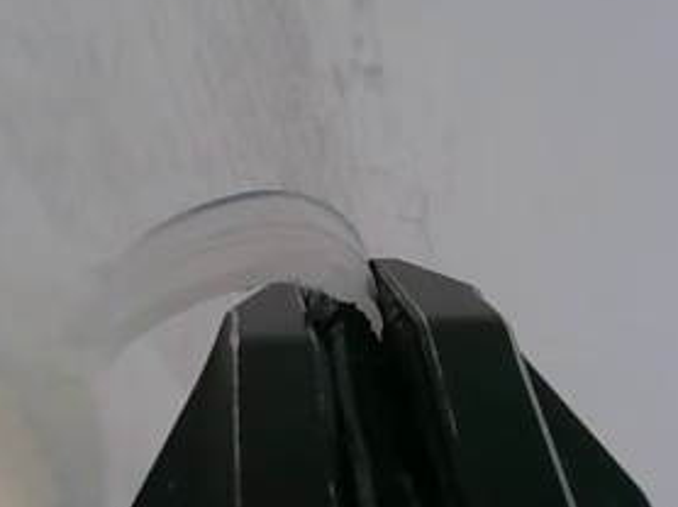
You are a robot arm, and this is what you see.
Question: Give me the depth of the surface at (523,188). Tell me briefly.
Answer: Its depth is about 0.540 meters.

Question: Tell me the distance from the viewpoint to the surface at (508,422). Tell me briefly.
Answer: Estimated at 0.067 meters.

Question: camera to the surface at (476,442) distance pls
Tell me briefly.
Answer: Maybe 0.065 meters.

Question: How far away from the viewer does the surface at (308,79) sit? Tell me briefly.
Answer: The camera is 0.564 meters from the surface at (308,79).

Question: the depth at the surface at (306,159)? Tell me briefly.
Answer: Close to 0.588 meters.

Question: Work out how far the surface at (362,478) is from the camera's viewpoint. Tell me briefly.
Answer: Looks like 0.066 meters.

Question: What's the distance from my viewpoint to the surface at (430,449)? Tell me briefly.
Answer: About 0.065 meters.

